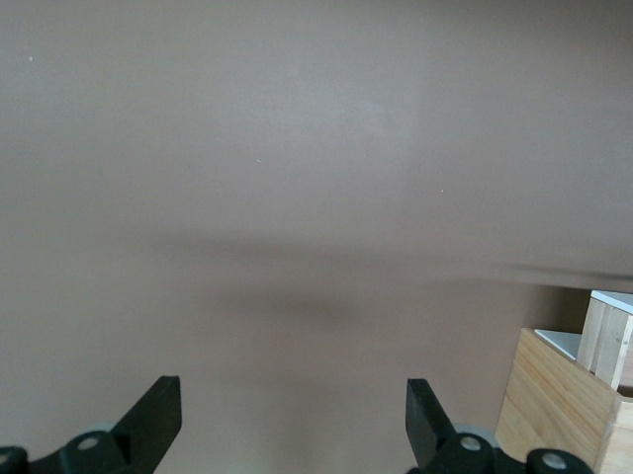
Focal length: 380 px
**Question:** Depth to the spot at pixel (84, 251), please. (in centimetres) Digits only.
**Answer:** 57.4

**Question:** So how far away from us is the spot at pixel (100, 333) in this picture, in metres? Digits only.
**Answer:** 0.599

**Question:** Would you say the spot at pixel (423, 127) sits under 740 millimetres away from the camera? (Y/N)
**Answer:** Y

